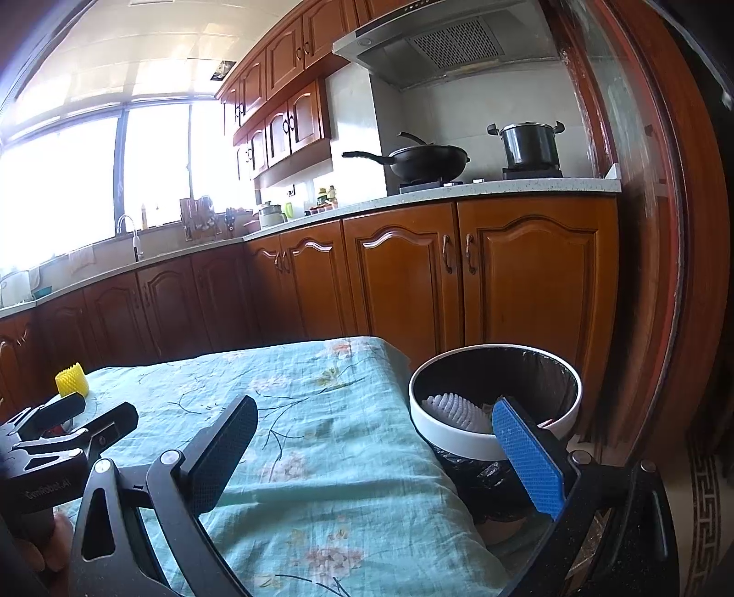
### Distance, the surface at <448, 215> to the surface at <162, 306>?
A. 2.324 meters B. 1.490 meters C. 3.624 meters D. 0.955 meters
B

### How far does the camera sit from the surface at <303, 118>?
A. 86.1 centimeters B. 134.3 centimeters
B

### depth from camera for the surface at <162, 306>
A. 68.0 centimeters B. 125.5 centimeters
B

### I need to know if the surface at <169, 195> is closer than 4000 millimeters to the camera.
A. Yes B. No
A

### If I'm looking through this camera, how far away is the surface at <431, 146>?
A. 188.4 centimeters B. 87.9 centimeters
B

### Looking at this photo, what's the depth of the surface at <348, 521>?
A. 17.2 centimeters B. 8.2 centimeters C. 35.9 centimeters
A

